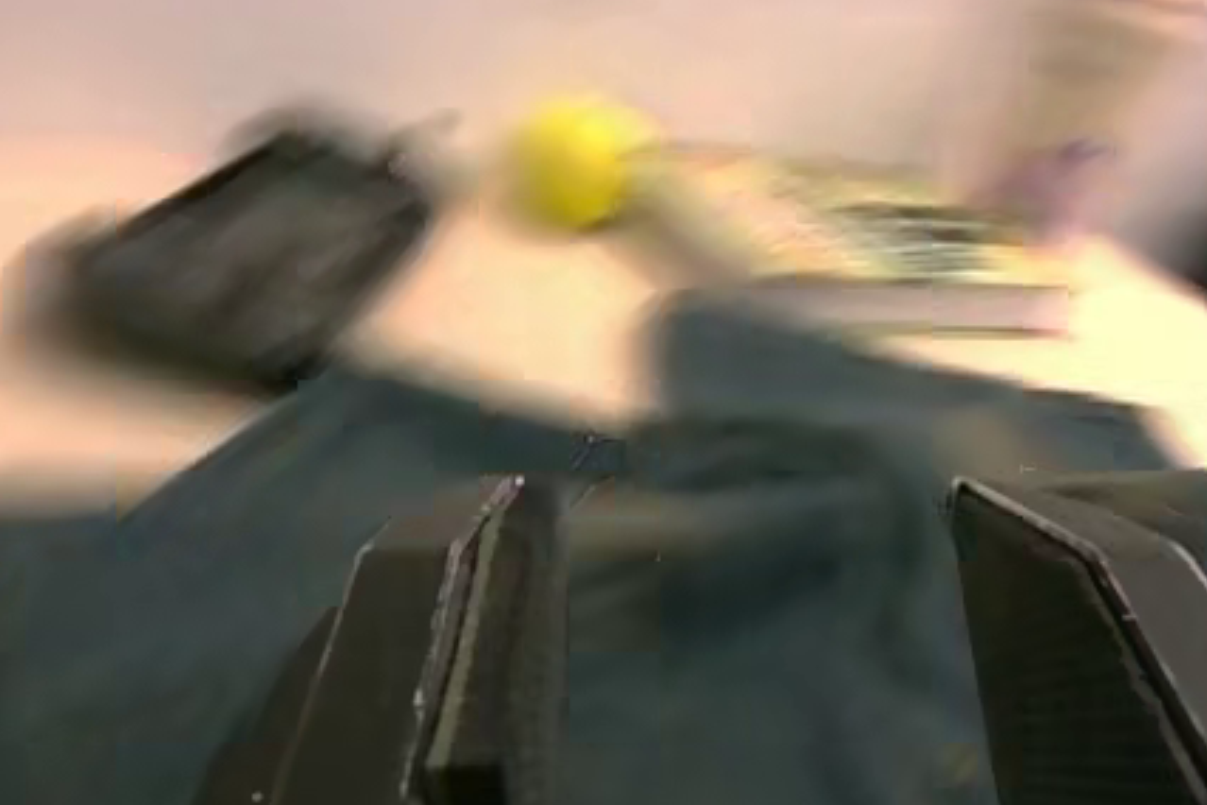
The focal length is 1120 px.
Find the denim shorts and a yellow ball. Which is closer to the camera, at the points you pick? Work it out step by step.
Denim shorts: at (718, 769), depth ≈ 27.8 cm
Yellow ball: at (579, 157), depth ≈ 56.4 cm
Depths: 27.8 < 56.4
Answer: denim shorts
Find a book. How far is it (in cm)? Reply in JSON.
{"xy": [885, 262], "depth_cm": 58.5}
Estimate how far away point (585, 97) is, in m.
0.617
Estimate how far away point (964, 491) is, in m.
0.100
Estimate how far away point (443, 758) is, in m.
0.061
